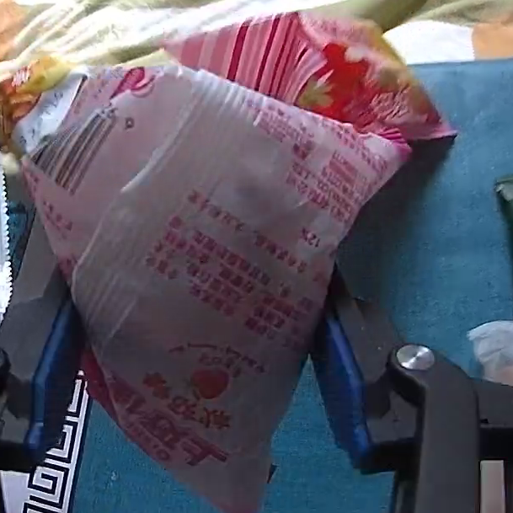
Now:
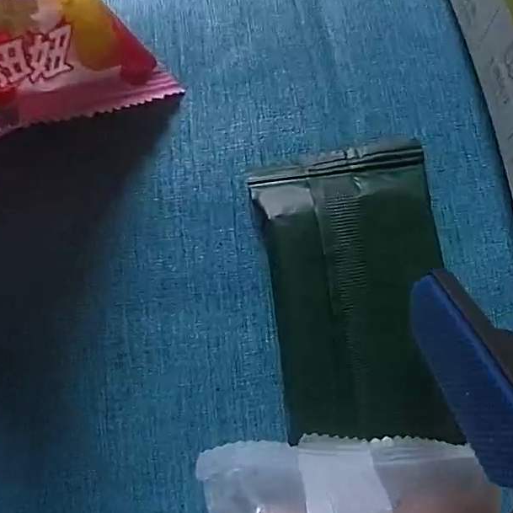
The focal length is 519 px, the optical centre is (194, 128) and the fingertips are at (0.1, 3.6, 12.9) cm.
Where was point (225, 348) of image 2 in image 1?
[482, 274]
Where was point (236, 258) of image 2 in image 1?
[487, 226]
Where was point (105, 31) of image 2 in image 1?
[419, 95]
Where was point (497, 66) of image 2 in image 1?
out of view
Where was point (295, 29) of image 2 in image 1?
out of view
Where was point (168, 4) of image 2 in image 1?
[442, 82]
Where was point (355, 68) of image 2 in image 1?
out of view
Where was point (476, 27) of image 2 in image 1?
out of view
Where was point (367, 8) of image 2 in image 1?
out of view
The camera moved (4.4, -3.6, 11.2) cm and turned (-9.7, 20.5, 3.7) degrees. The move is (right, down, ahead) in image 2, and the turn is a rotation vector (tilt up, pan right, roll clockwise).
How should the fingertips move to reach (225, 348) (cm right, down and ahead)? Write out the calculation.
Same point in image 1: (482, 274)
Lens distortion: noticeable, but triangulation still works here
Corrected for the turn = (482, 274) rotated by (9.7, -20.5, -3.7) degrees = (272, 160)
Shift in y = 160 - 348 = -188 px
Pixels from centre = 160 - 128 = 32 px
Depth = (focal length * move down - pixels from centre * move ahead) / shift = (519 * (-3.6) - 32 * 11.2) / (-188) = (-1868.4 - 358.4) / (-188) = -2226.8 / (-188) = 11.8 cm
Right of the camera ≈ 0.8 cm
Down from the camera ≈ 5.4 cm
From the fingertips = (right, down, depth) - fingertips = (0.8, 5.4, 11.8) - (0.1, 3.6, 12.9) = (0.7, 1.8, -1.1) cm
Between the fingers? maybe
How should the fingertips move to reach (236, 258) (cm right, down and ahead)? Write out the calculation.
Same point in image 1: (487, 226)
Lens distortion: too large to triangulate
Estimated depth ≈ 13.8 cm
Right of the camera = (x - centre x) * depth / focal length = (236 - 194) * 13.8 / 519 = 1.1 cm
Down from the camera = (y - centre y) * depth / focal length = (258 - 128) * 13.8 / 519 = 3.5 cm
From the fingertips = (right, down, depth) - fingertips = (1.1, 3.5, 13.8) - (0.1, 3.6, 12.9) = (1.0, -0.1, 0.9) cm
Between the fingers? maybe
